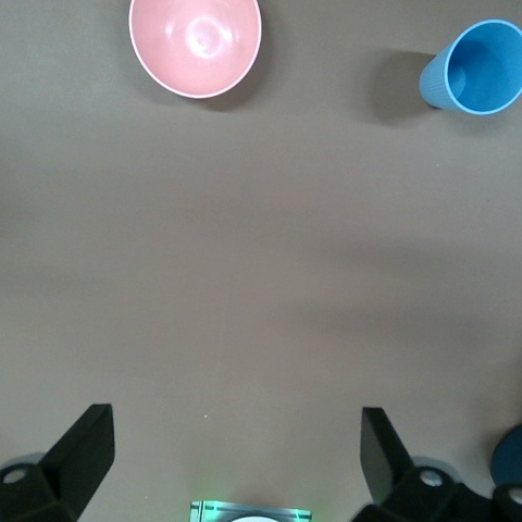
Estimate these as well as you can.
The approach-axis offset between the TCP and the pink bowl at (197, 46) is 0.337 meters.
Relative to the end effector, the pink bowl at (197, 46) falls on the left.
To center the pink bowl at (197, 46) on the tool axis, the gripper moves 0.066 meters to the left and 0.265 meters up.
